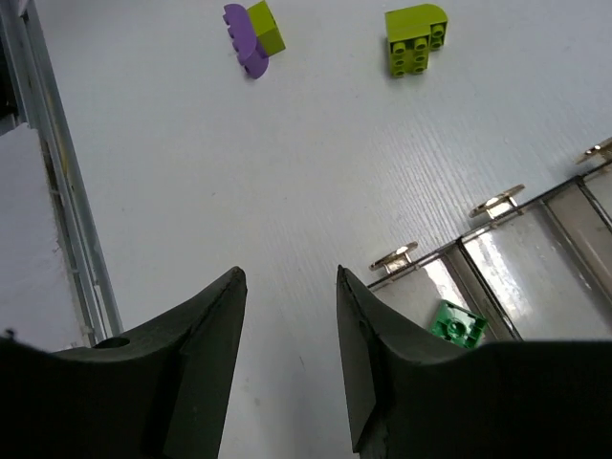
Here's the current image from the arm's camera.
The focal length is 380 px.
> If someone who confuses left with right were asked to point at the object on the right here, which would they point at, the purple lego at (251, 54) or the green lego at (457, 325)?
the purple lego
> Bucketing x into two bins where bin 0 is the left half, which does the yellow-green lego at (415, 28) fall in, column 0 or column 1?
column 1
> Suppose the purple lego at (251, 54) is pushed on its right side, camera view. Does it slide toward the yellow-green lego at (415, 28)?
no
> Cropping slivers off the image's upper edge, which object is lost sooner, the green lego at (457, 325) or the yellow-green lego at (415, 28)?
the yellow-green lego
